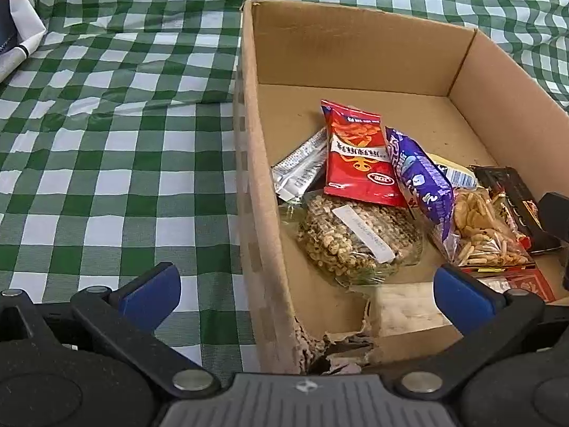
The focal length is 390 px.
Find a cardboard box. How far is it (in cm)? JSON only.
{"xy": [437, 81], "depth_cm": 46.9}
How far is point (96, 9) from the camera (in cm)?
51.8
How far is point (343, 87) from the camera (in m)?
0.454
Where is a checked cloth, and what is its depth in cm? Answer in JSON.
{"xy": [94, 169], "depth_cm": 33.8}
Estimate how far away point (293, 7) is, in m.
0.371
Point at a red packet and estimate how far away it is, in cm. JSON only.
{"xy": [359, 171], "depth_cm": 30.7}
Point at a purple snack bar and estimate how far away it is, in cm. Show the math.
Position in the image: (417, 174)
Edges: (407, 190), (436, 168)
Size in the image = √((436 - 407)² + (190 - 168)²) = 36 px
Real size ≈ 2.8 cm
Distance = focal length · real size / size in the image = 390 · 2.8 / 36 = 30.3 cm
